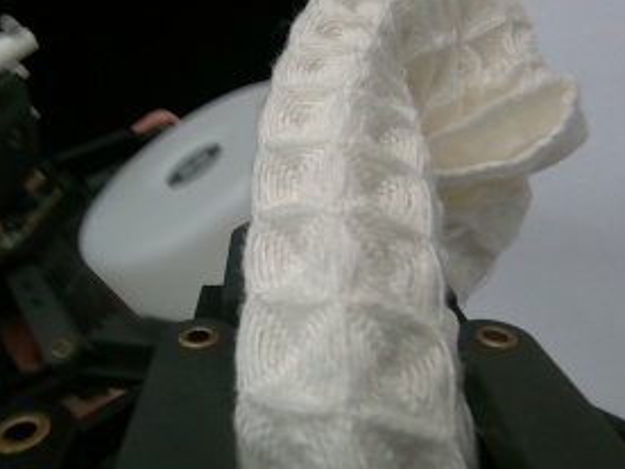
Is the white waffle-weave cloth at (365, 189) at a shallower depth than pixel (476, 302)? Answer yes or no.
yes
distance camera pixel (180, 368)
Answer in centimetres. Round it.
Roughly 7 cm from the viewpoint.
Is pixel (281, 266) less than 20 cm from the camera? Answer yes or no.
yes
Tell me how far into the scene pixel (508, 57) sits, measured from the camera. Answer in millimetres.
Roughly 107 mm from the viewpoint.
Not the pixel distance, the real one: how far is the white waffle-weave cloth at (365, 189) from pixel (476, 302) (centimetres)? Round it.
Close to 17 cm.
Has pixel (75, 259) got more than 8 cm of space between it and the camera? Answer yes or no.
yes
